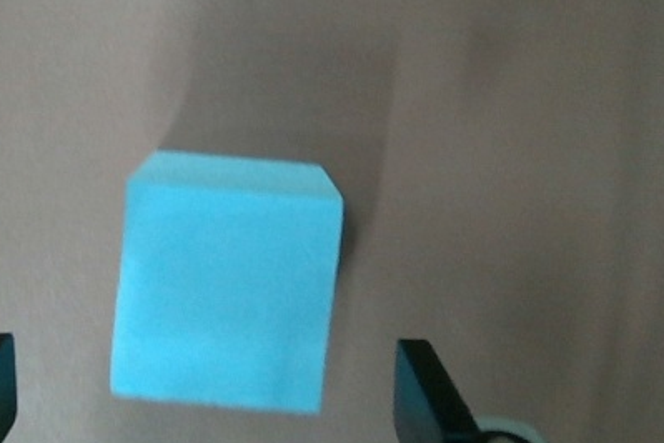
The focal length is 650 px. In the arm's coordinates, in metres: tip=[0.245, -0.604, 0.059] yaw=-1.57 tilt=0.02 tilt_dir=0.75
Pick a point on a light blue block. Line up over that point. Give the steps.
Light blue block: pixel (232, 240)
Going straight down, the gripper lands at: (209, 353)
Offset right in the picture ~ 0.007 m
Offset up in the picture ~ 0.031 m
Picture right, in the arm's axes = (cos(yaw), sin(yaw)) = (cos(-1.57), sin(-1.57)) = (0.001, -1.000)
Picture up, in the arm's axes = (-sin(yaw), cos(yaw)) = (1.000, 0.001)
Move = offset right * picture right + offset up * picture up = 0.007 * (0.001, -1.000) + 0.031 * (1.000, 0.001) = (0.031, -0.007) m
New position = tip + move = (0.245, -0.604) + (0.031, -0.007) = (0.276, -0.611) m
Distance to move = sqrt(0.031**2 + (-0.007)**2) = 0.032 m
Lined up to begin with (within 0.02 m)? 0.032 >= 0.02, so no
